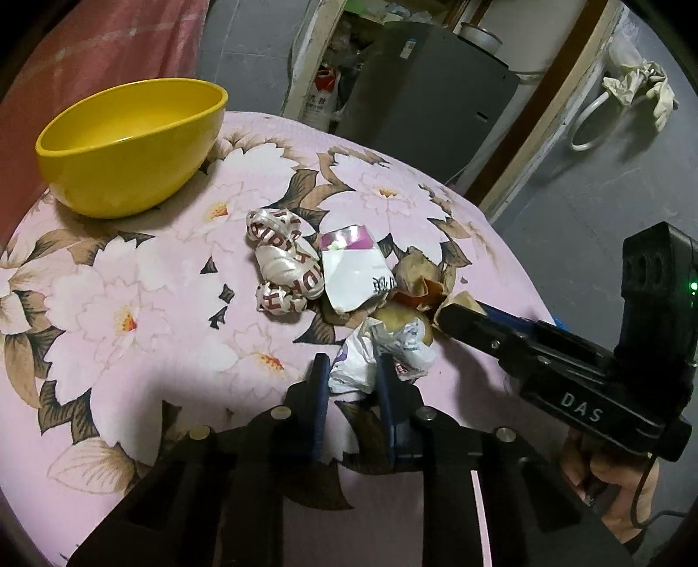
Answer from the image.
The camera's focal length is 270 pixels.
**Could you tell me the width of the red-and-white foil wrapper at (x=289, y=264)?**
3.0cm.

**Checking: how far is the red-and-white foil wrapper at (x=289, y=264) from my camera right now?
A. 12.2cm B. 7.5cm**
A

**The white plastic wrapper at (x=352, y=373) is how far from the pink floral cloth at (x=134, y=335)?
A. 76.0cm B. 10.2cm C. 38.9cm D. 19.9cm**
B

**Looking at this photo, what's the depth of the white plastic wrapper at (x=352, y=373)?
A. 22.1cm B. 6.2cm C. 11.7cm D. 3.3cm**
C

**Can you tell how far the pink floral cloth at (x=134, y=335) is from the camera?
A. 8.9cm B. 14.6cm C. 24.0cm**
A

